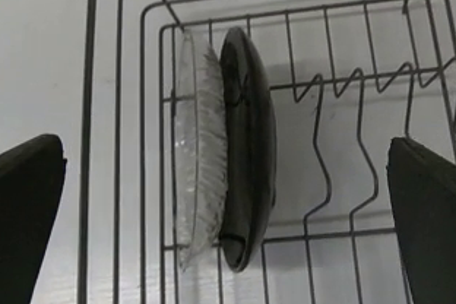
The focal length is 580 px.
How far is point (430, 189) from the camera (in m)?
0.114
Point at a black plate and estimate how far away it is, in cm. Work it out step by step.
Position in the image: (250, 113)
Endpoints: (247, 263), (249, 38)
Span in pixels = √((249 − 247)² + (263 − 38)²) = 225 px
Actual span ≈ 12.7 cm
Distance = focal length × actual span ÷ span in pixels = 580 × 12.7 ÷ 225 = 32.7 cm
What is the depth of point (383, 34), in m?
0.450
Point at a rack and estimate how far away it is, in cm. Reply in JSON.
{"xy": [367, 6], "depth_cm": 46.1}
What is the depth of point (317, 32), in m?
0.458
